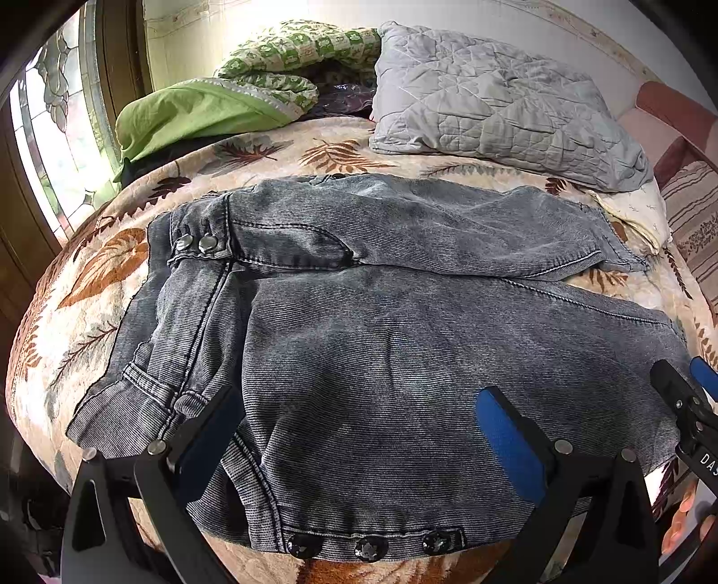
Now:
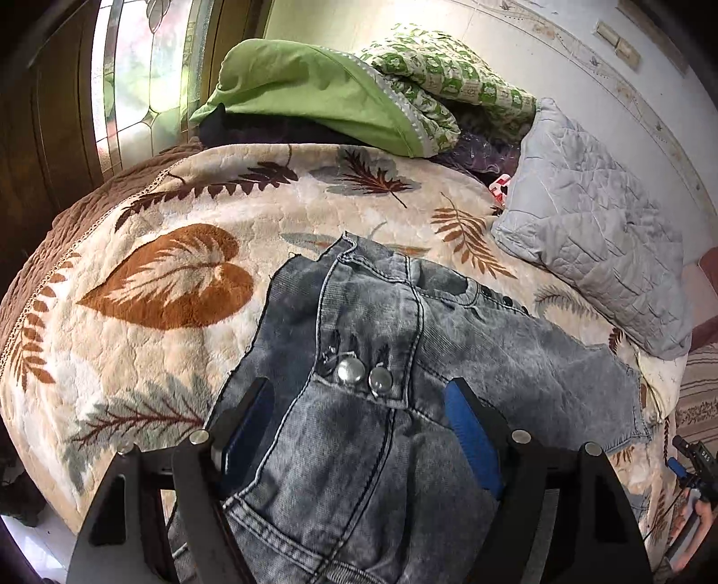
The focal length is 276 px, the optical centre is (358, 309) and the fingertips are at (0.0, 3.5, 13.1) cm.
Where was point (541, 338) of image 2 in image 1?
[413, 188]
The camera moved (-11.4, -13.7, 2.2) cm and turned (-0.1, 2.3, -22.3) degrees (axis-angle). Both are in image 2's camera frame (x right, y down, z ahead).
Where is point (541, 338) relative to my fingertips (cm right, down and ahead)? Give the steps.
Match in image 1: (413, 188)
Lens distortion: too large to triangulate
Depth ≈ 25.9 cm
Right of the camera ≈ 20.6 cm
Down from the camera ≈ 3.3 cm
Offset = (right, down, depth) - fingertips = (20.6, 3.3, 25.9) - (0.0, 3.5, 13.1) = (20.6, -0.2, 12.8) cm
Would the fingertips close on that exact spot? no
